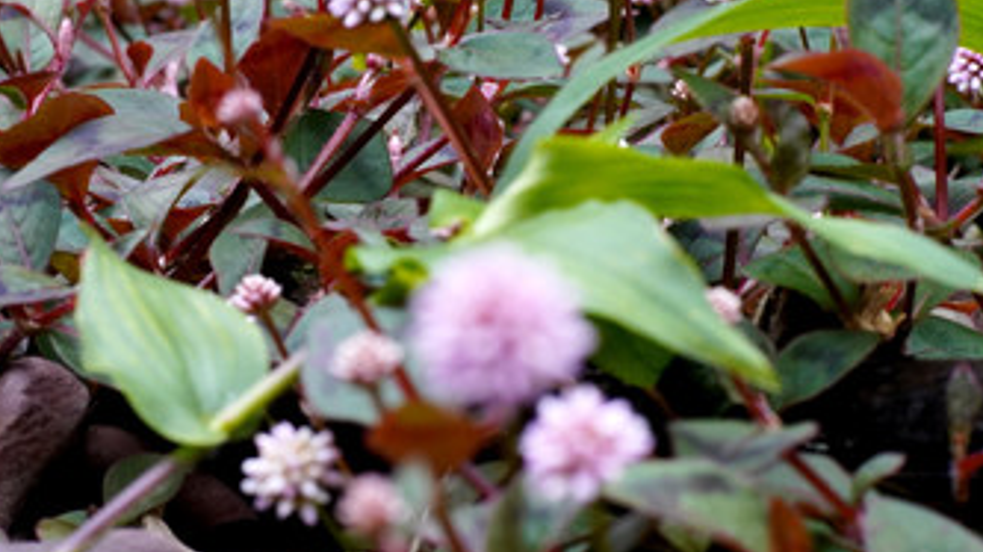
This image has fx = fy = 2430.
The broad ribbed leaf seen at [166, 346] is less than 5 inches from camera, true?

no

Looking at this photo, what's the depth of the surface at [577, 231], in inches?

approx. 8.9 inches

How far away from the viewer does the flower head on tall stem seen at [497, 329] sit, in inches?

approx. 7.3 inches

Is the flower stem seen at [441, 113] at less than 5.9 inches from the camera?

no

